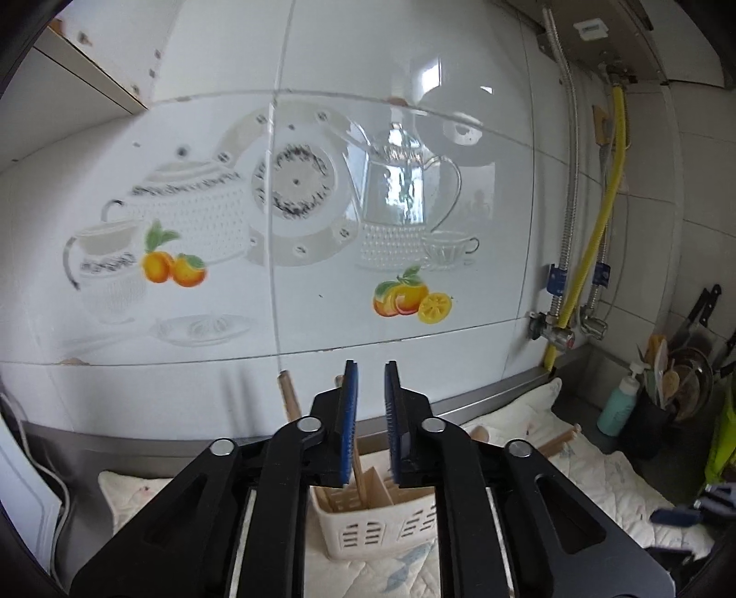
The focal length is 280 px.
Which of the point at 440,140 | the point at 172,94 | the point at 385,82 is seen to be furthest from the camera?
the point at 440,140

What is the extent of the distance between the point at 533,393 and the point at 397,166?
0.419 meters

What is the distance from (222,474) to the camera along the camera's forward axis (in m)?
0.055

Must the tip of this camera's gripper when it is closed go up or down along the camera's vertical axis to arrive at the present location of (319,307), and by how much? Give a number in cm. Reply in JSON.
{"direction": "up", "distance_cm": 2.5}

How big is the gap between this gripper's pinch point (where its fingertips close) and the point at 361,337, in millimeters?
167

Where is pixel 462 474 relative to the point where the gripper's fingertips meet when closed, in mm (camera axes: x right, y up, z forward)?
(22, -8, -74)

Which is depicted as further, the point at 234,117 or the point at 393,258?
the point at 393,258

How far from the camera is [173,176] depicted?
183 mm

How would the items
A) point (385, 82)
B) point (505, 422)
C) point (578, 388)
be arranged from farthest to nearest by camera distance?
point (578, 388) → point (505, 422) → point (385, 82)

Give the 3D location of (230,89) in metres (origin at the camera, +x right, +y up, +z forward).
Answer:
(-0.124, 0.182, 0.175)

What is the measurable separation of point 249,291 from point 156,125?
0.604 ft

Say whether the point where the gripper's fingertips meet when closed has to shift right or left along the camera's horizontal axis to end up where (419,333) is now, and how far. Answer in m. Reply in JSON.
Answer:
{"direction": "right", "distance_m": 0.056}

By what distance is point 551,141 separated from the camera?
31.7cm

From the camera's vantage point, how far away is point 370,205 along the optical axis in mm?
258

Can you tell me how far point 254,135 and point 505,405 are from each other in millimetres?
488

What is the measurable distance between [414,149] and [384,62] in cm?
10.2

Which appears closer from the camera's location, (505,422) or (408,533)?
(408,533)

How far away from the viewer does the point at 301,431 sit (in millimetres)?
75

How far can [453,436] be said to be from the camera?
0.237 ft

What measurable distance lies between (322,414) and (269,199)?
19.6 centimetres

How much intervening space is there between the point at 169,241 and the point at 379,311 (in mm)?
218

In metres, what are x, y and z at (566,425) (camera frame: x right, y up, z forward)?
(0.388, -0.255, 0.427)

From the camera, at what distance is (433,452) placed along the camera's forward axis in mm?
72

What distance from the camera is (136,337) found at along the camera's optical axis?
207 mm

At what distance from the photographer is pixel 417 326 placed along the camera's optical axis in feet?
1.049

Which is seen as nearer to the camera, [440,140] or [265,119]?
[265,119]

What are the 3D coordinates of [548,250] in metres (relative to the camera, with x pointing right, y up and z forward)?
(0.272, 0.072, 0.372)
